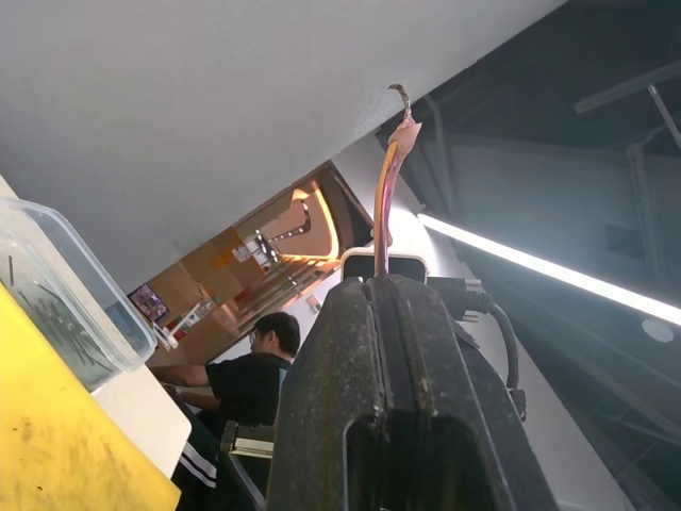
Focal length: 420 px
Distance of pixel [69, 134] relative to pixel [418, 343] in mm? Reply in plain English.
About 784 mm apart.
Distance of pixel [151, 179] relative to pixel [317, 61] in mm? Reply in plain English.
About 415 mm apart.
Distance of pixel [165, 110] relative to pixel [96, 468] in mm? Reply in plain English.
About 611 mm apart.
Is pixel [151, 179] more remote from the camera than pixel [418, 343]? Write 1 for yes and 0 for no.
1
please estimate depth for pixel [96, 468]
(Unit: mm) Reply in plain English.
Estimated at 319 mm.
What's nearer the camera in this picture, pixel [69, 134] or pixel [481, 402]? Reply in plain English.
Should be pixel [481, 402].
